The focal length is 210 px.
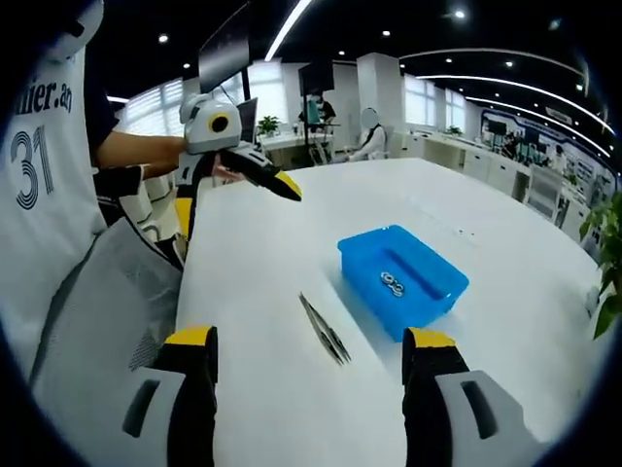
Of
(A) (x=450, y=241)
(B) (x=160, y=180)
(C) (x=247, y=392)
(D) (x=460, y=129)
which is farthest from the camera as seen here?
(D) (x=460, y=129)

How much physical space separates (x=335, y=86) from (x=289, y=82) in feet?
3.617

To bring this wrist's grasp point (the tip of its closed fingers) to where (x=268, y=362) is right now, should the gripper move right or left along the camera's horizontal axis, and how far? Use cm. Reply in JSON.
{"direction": "left", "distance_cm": 5.4}

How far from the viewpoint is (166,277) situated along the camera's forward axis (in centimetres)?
29.8

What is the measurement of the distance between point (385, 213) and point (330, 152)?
218.0 centimetres

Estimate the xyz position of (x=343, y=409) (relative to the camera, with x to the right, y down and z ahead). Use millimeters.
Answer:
(30, 169, 150)

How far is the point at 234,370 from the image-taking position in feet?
0.620

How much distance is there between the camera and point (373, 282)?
234 mm

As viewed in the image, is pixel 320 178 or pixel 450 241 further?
pixel 320 178

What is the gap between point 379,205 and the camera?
52.1 cm

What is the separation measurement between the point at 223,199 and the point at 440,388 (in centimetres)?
72.0

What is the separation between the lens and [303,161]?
2.417 metres

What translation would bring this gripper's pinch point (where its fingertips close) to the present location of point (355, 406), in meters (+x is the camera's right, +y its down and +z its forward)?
(0.038, 0.106, 0.026)

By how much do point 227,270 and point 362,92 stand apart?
485.6 cm

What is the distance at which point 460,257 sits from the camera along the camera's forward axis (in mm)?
323

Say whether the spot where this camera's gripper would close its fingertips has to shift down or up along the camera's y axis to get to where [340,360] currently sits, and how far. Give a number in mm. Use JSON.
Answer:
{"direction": "down", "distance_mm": 75}

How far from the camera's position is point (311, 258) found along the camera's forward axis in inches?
14.14

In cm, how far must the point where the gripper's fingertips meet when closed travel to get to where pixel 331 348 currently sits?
11.2

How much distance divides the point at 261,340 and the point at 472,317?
0.958 ft

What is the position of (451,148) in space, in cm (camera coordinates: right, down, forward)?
(212.3, -137.6, 240.7)

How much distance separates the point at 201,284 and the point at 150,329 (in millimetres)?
124

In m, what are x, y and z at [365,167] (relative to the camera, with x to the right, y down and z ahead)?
(0.239, -0.317, 0.869)

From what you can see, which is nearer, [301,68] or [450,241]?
[450,241]

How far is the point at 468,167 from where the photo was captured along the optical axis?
196.5 cm

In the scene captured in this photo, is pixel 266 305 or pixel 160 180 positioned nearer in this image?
pixel 266 305

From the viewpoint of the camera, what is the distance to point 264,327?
24.2 cm

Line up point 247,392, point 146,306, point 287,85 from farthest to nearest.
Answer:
point 287,85
point 146,306
point 247,392
